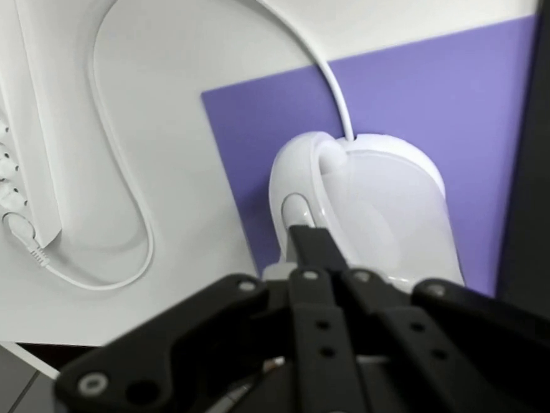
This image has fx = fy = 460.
distance the surface at (347, 181) and the surface at (256, 249)
Report lengths in cm. ~17.7 centimeters
Locate a flat purple mat with one point. It may not be in the frame, in which case answer "not visible". (425, 92)
Find the distance between the long white power strip and the camera. Report lengths in cm. It may not be in the frame, in which case answer "not visible". ~40.4 centimeters
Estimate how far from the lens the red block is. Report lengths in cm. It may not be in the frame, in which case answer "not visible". not visible
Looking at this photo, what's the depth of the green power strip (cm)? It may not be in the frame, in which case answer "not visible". not visible
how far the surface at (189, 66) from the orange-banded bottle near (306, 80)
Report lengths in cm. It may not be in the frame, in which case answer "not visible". not visible
